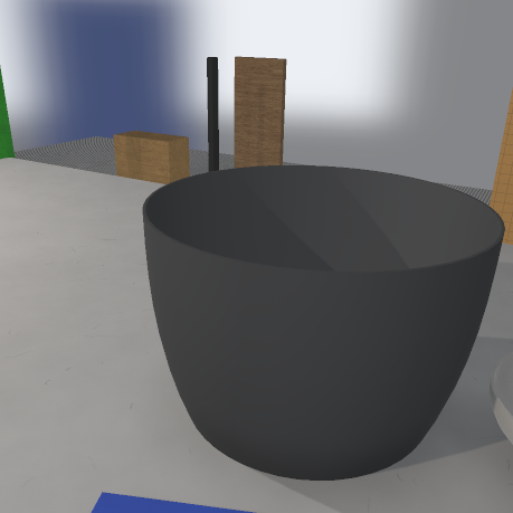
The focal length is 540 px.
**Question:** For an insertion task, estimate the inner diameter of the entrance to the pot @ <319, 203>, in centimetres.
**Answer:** 22 cm

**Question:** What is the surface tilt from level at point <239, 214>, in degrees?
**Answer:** 87°

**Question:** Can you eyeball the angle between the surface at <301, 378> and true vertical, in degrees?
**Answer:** 5°

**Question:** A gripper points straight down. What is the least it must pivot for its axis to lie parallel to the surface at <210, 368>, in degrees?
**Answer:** 8°

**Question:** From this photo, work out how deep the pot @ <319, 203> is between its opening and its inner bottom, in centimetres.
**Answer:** 14 cm

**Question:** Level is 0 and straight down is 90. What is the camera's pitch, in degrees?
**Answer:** 22°

